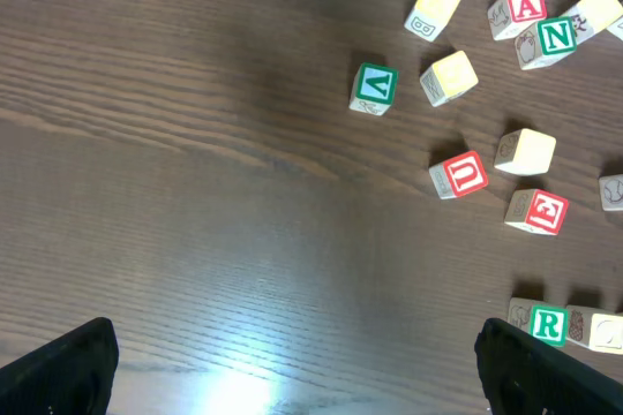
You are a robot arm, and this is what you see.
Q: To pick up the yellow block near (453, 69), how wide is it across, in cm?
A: I'd say 2.8 centimetres.
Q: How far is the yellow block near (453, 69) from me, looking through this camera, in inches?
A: I'd say 11.8 inches.
